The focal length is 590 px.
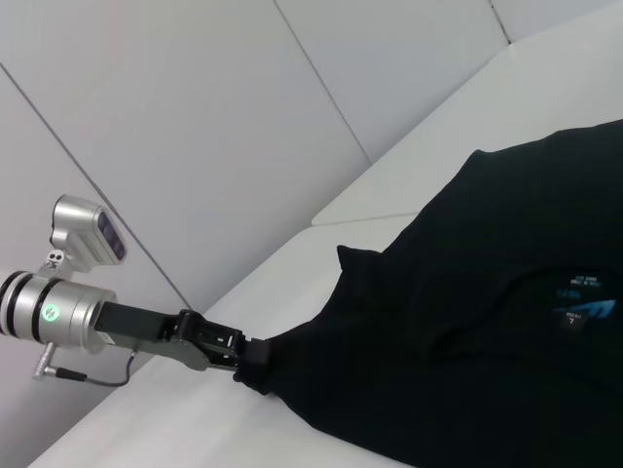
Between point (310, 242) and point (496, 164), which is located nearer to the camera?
point (496, 164)

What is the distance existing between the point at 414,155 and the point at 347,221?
0.173m

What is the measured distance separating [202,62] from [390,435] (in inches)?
26.13

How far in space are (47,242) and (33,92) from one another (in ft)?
0.641

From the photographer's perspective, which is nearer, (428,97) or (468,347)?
(468,347)

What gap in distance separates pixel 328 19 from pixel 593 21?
42.3 cm

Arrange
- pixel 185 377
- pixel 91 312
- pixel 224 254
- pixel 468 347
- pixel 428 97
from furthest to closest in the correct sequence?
pixel 428 97
pixel 224 254
pixel 185 377
pixel 91 312
pixel 468 347

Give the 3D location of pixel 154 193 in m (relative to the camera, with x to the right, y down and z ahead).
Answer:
(-0.234, -0.060, 0.846)

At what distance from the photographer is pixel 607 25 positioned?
88.4 centimetres

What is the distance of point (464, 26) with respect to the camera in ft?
3.589

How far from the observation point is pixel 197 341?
0.510 metres

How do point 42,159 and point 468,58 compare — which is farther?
point 468,58

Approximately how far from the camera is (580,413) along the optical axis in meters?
0.302

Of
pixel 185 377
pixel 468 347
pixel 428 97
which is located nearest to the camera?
pixel 468 347

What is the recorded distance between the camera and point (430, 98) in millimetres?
1070

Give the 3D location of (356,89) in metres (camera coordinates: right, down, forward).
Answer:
(0.066, -0.247, 0.998)

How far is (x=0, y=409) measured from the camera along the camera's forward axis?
29.90 inches

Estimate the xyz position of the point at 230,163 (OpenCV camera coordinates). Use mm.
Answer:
(-133, -110, 897)

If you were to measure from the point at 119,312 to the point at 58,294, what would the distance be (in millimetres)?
53

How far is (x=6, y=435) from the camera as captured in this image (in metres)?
0.764

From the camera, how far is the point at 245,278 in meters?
0.853

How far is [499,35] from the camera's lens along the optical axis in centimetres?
113.4

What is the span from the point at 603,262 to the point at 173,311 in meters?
0.621
